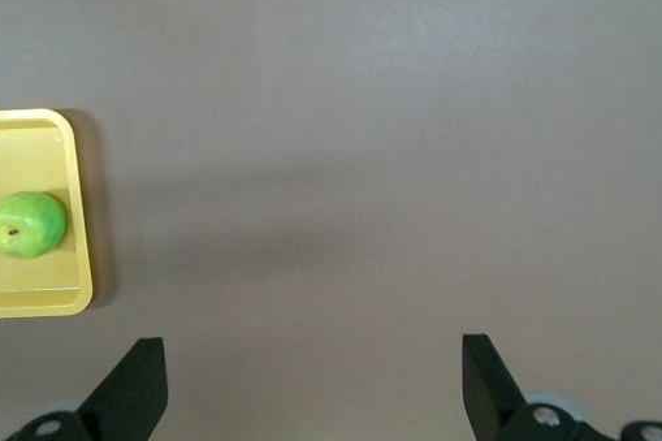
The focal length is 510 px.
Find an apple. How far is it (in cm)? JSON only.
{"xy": [27, 221], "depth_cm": 57.8}
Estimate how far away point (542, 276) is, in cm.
65.1
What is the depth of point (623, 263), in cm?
64.7
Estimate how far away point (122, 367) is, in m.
0.130
